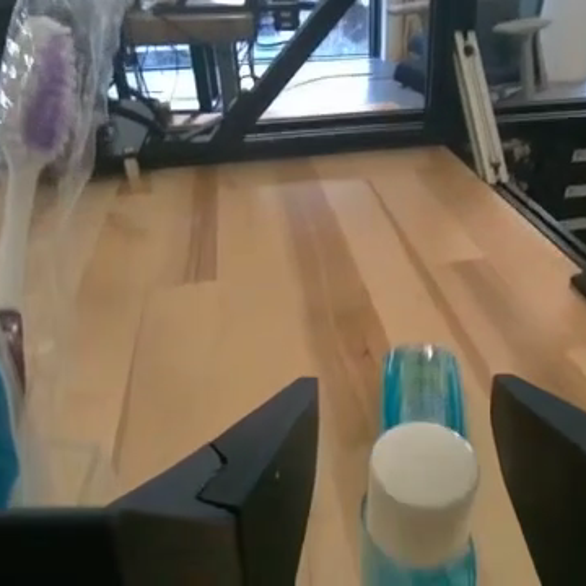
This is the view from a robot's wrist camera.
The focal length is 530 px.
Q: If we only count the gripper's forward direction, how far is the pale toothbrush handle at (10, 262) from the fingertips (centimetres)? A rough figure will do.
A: 2
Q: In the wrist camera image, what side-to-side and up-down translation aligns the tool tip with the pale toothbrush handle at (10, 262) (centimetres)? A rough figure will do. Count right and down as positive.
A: (-9, -2)
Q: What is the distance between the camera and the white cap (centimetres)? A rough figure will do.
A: 11
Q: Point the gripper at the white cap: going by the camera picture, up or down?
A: down
